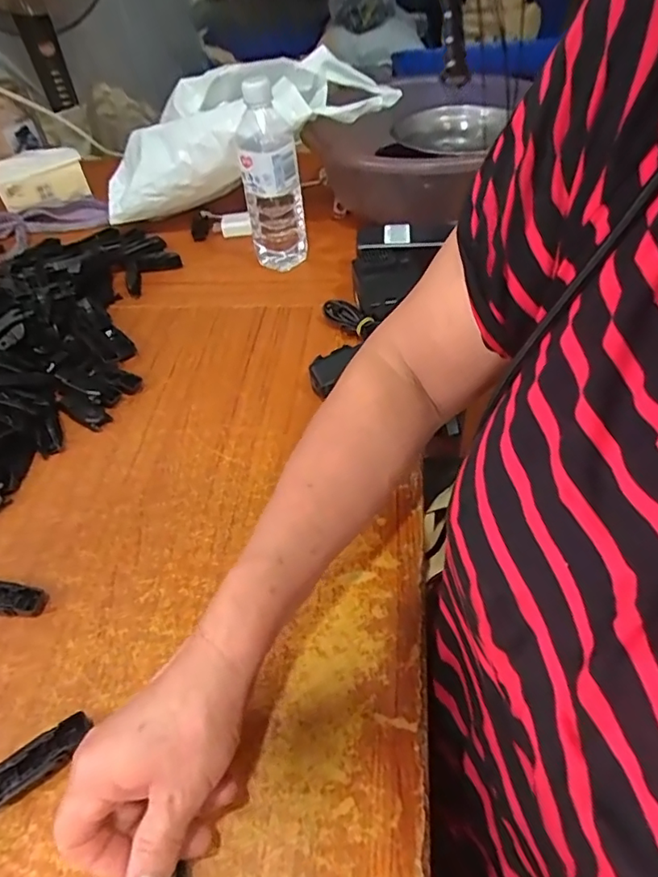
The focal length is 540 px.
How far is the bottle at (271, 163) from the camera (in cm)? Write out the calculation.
Edges: (252, 77), (286, 272)
Real size ≈ 23.7 cm
Size in the image = √((286 - 252)² + (272 - 77)²) = 198 px
Depth = focal length × real size / size in the image = 540 × 23.7 / 198 = 64.6 cm
